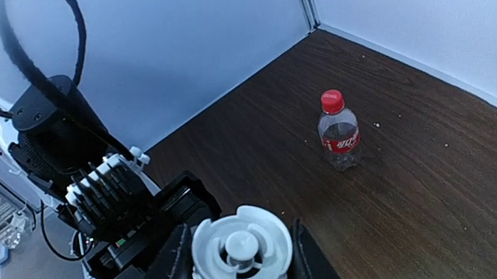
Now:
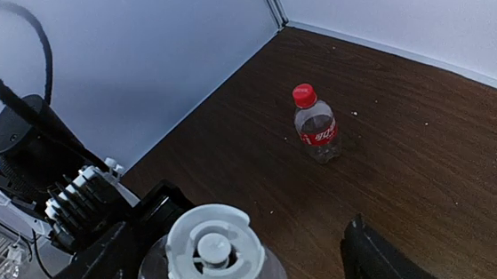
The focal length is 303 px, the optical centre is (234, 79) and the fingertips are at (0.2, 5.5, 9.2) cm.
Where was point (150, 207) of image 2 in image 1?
[171, 197]
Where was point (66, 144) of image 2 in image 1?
[92, 130]
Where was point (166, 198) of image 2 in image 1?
[187, 190]
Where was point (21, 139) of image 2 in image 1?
[46, 119]
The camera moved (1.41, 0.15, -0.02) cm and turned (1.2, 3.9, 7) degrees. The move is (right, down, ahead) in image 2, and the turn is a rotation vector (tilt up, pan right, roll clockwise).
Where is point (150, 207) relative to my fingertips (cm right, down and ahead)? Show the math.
In image 1: (171, 197)
Lens distortion: too large to triangulate
Depth ≈ 18.2 cm
Right of the camera ≈ -5.5 cm
Down from the camera ≈ 8.4 cm
Offset = (right, down, depth) − fingertips = (-5.5, 8.4, 18.2) − (0.2, 5.5, 9.2) = (-5.7, 2.9, 9.0) cm
Between the fingers? no
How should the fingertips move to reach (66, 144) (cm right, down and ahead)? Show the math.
In image 1: (92, 130)
Lens distortion: too large to triangulate
Depth ≈ 19.2 cm
Right of the camera ≈ -12.2 cm
Down from the camera ≈ 4.7 cm
Offset = (right, down, depth) − fingertips = (-12.2, 4.7, 19.2) − (0.2, 5.5, 9.2) = (-12.4, -0.8, 10.0) cm
Between the fingers? no
